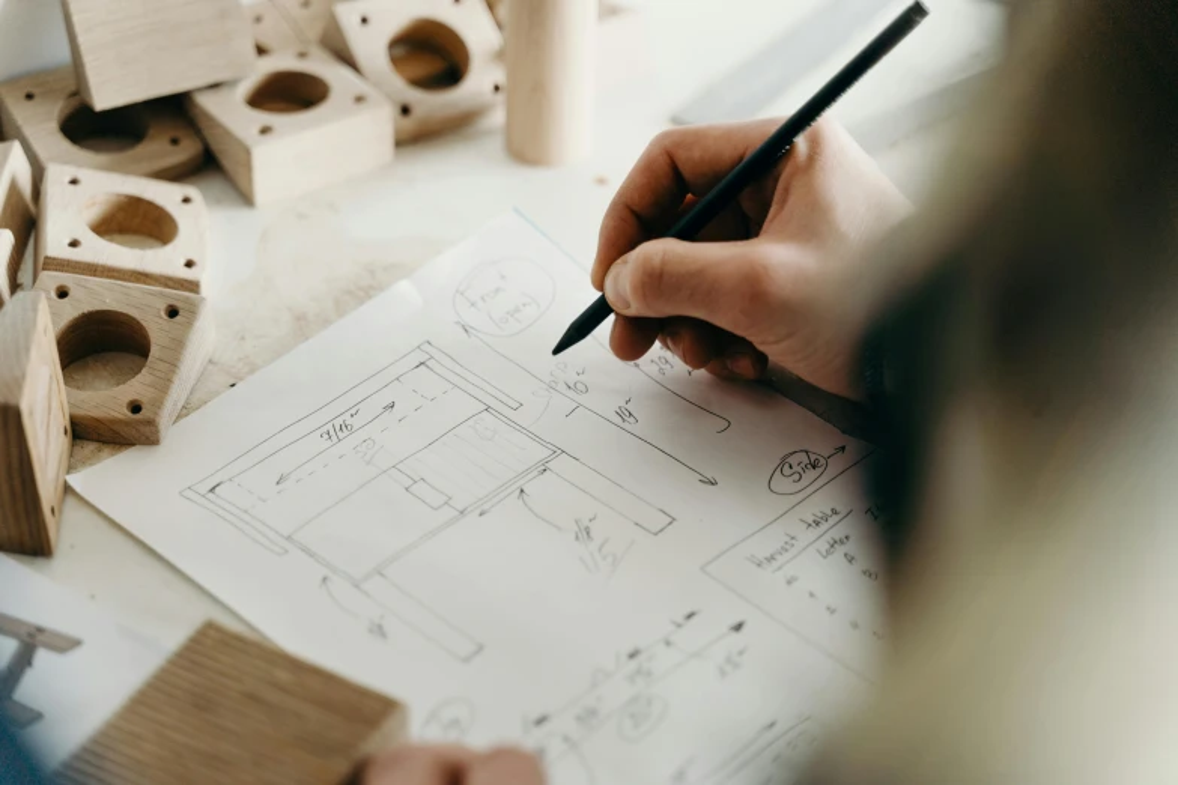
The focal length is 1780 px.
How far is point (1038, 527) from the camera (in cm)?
45.2
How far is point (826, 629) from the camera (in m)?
0.588
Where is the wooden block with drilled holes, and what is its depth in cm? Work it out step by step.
Position in the image: (295, 125)
Endpoints: (200, 130), (391, 121)
Span in the image = √((391 − 200)² + (130 − 121)²) = 191 px
Real span ≈ 8.0 cm
Distance = focal length × real span / span in the image = 1780 × 8.0 / 191 = 74.6 cm
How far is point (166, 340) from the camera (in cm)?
64.6
